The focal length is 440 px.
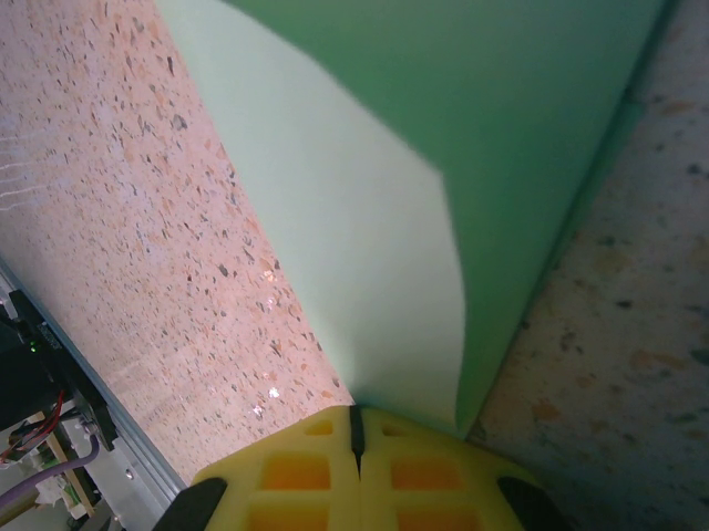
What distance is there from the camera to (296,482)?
0.234 feet

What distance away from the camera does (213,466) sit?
2.63 inches

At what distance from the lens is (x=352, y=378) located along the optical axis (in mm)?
89

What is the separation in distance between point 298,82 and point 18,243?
14.72 inches

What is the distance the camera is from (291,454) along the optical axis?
7.0cm

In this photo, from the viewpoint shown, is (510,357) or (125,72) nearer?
(510,357)

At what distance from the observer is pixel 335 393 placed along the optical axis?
0.098 metres

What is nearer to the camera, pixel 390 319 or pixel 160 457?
pixel 390 319

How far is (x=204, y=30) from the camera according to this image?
0.078 meters

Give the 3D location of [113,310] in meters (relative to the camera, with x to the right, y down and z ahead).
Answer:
(-0.118, 0.020, 0.209)

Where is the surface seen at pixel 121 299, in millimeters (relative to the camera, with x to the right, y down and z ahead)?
(-104, 13, 191)

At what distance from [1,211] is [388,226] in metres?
0.387

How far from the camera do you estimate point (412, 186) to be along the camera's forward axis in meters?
0.060

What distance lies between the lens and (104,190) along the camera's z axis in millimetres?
151

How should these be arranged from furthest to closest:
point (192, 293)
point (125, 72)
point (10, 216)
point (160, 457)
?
point (10, 216), point (160, 457), point (192, 293), point (125, 72)

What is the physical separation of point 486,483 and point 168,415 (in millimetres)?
196

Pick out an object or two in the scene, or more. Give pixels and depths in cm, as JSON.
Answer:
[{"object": "sheet", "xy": [355, 221], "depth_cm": 7.0}]

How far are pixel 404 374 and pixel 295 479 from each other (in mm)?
25
